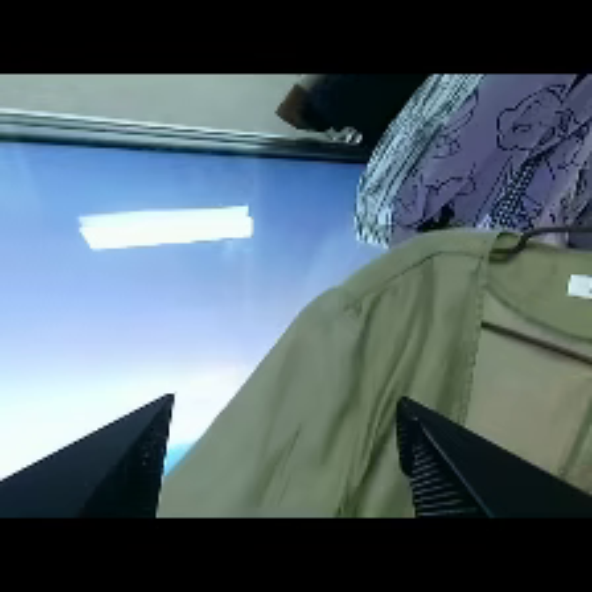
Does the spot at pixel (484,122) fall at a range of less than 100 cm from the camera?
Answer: Yep
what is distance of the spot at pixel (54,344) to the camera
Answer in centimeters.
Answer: Estimated at 61.0 cm.
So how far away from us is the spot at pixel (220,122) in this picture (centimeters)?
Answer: Approximately 112.5 cm.
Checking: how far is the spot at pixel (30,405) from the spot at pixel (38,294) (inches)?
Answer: About 5.5 in apart.
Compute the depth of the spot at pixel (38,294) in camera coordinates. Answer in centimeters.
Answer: I'd say 64.9 cm.
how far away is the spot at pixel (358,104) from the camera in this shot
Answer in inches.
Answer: Roughly 41.5 in from the viewpoint.
